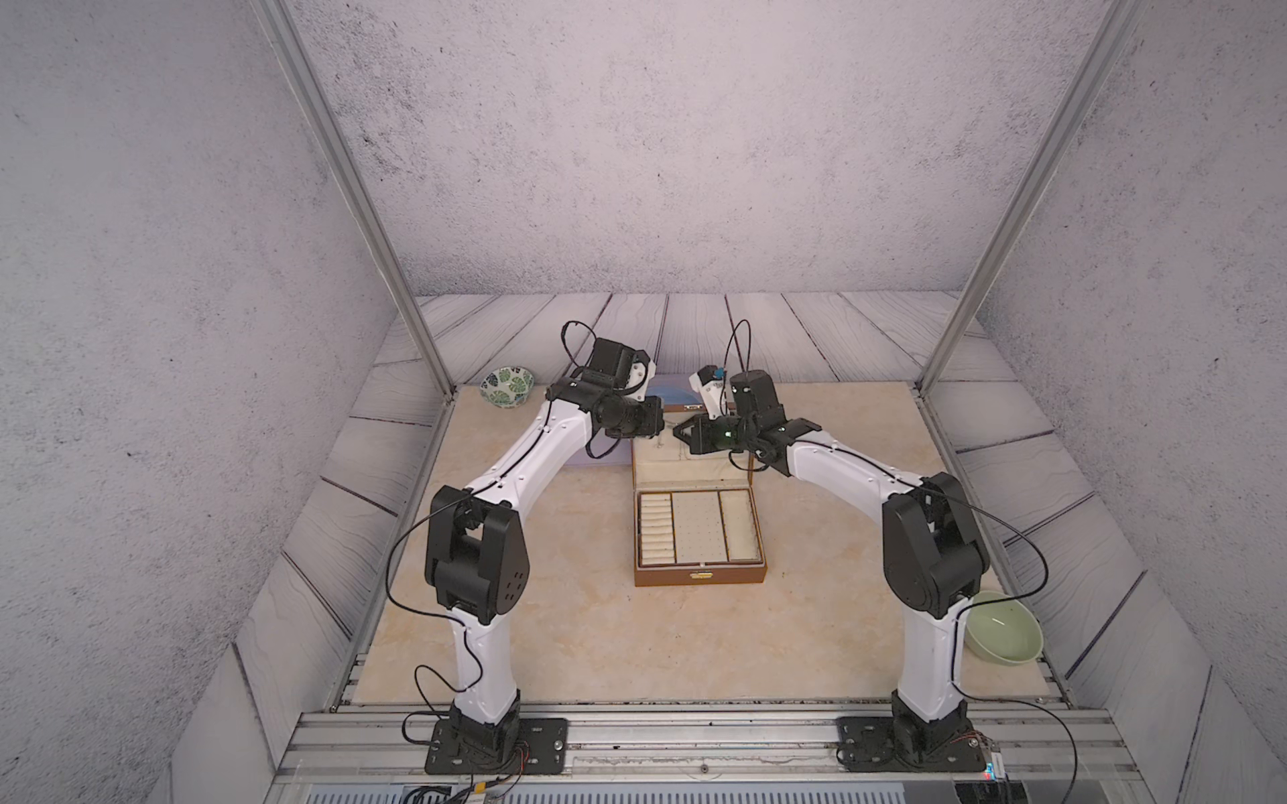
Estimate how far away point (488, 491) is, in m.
0.526
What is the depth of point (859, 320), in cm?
113.2
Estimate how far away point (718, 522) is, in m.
0.923
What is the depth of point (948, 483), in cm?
54.4
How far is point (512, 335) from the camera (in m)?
1.162
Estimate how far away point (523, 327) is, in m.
1.146
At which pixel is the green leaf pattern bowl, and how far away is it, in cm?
(506, 386), 121.8 cm
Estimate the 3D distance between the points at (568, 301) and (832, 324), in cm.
59.1
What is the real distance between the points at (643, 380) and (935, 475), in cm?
41.2
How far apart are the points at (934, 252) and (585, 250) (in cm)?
69.3
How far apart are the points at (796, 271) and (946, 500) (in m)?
0.637
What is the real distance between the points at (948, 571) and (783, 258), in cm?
69.1
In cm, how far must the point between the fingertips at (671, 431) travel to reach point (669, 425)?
1.2
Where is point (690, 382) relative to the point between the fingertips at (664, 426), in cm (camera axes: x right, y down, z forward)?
4.5, -7.5, -3.6
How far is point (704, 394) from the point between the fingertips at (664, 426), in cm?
9.9
